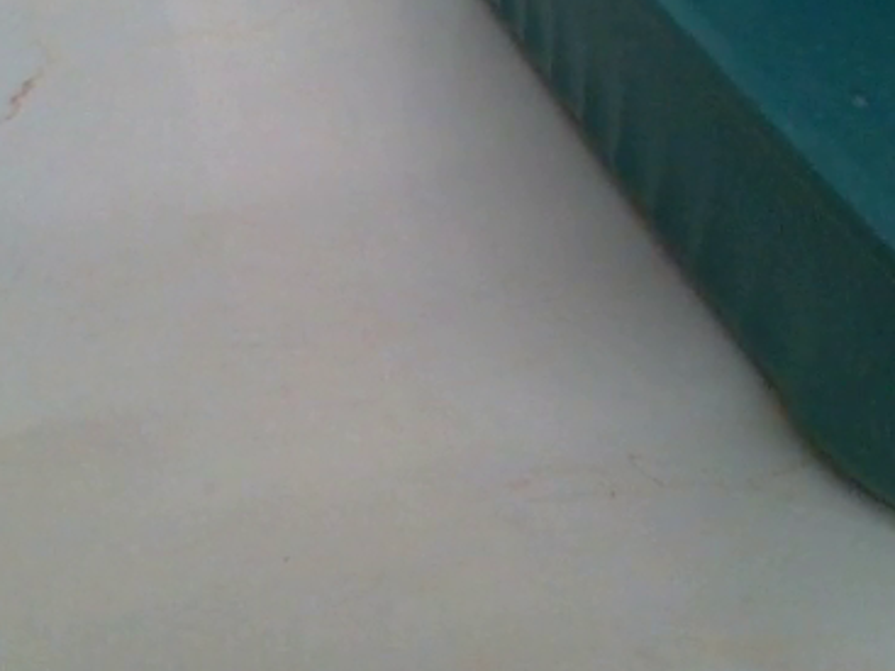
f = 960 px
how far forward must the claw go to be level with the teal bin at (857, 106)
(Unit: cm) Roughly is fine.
15 cm
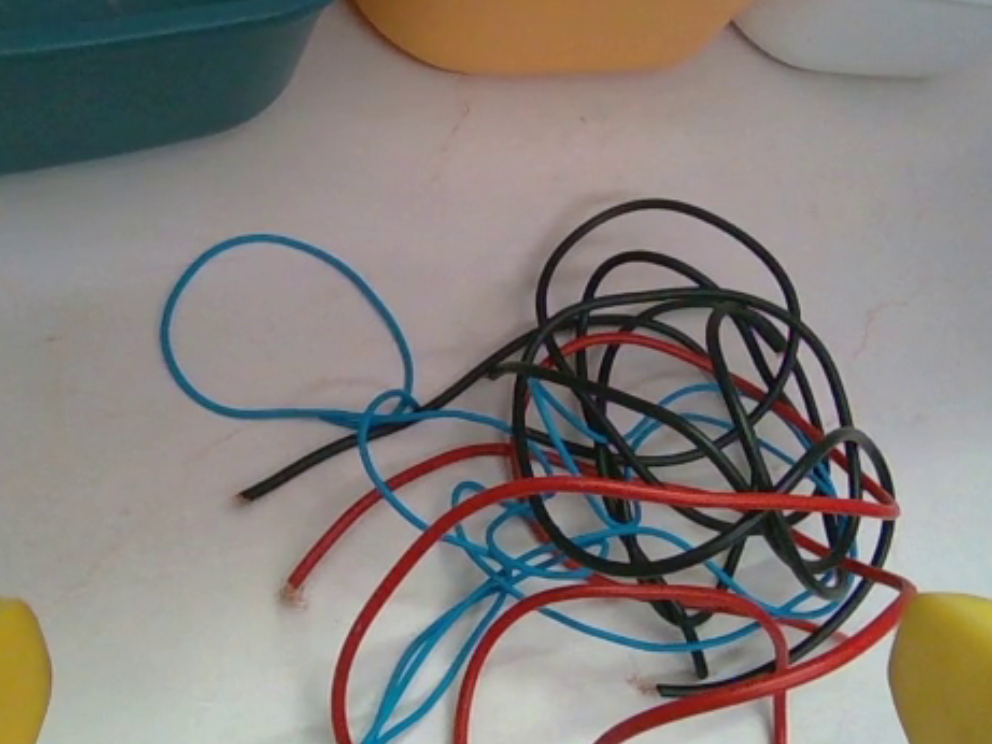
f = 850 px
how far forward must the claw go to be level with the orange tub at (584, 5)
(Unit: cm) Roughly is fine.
19 cm
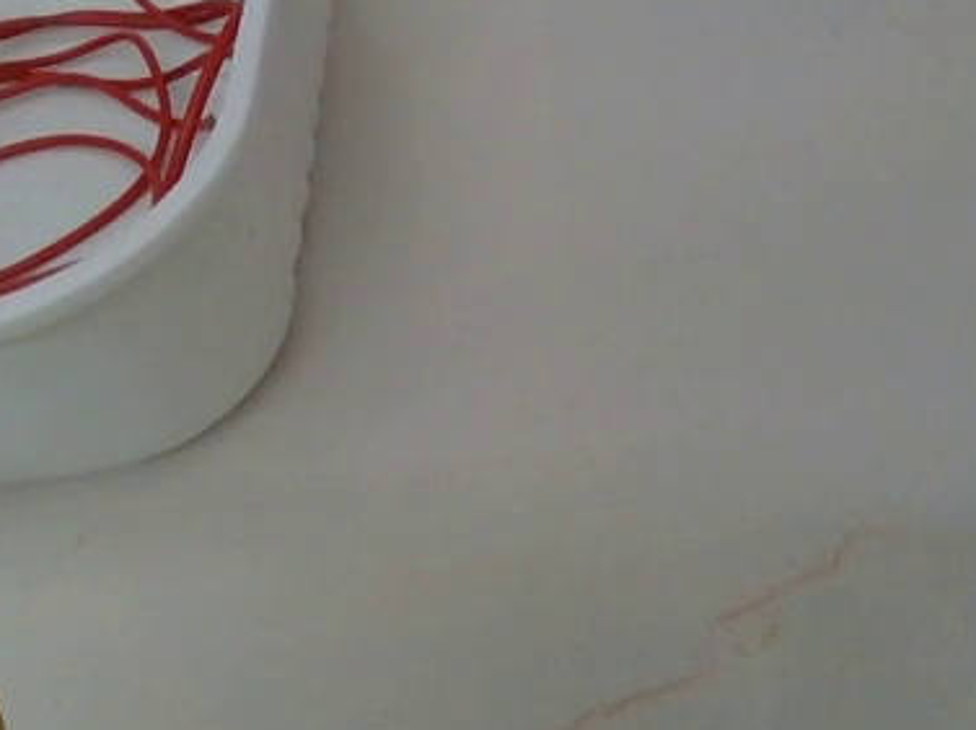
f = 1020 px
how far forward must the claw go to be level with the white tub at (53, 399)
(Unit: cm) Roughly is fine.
9 cm
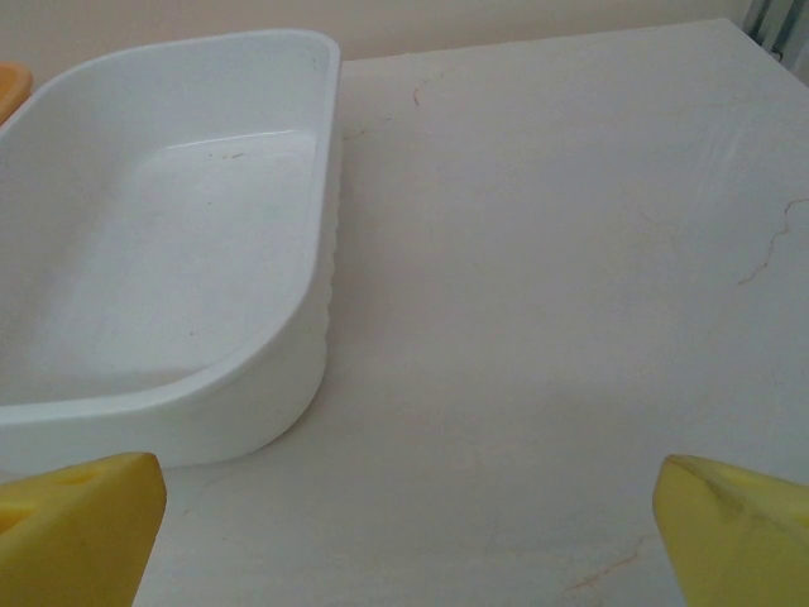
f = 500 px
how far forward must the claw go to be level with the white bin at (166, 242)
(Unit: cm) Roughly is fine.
18 cm
